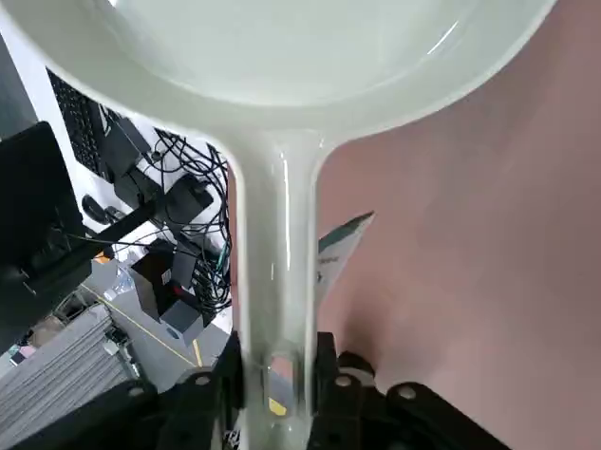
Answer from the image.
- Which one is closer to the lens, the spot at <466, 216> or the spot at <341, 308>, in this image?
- The spot at <466, 216>
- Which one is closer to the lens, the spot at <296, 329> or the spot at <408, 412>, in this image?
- The spot at <408, 412>
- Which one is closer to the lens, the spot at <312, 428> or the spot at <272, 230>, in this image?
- The spot at <312, 428>
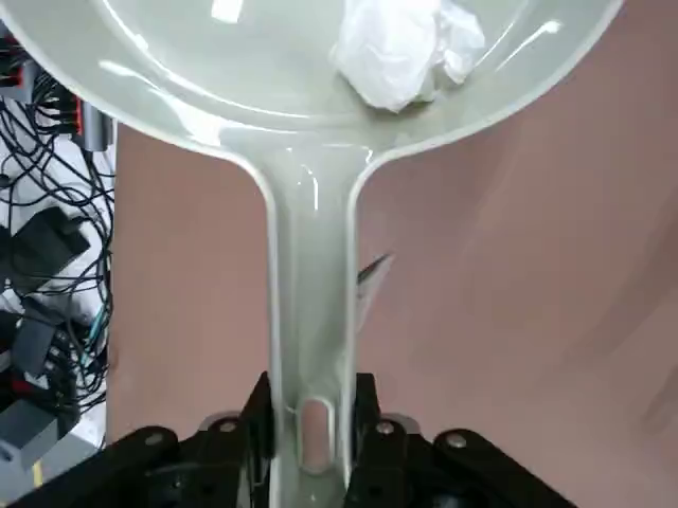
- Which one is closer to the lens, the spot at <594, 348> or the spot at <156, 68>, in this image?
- The spot at <156, 68>
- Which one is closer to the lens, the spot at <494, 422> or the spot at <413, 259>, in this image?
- The spot at <413, 259>
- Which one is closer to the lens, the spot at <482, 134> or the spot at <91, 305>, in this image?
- The spot at <482, 134>
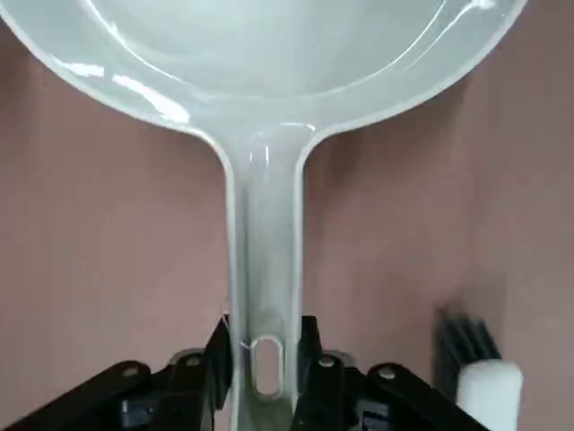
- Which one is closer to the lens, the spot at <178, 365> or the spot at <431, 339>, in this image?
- The spot at <178, 365>
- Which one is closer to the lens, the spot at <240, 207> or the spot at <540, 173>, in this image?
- The spot at <240, 207>
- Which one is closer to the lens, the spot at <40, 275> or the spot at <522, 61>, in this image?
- The spot at <522, 61>
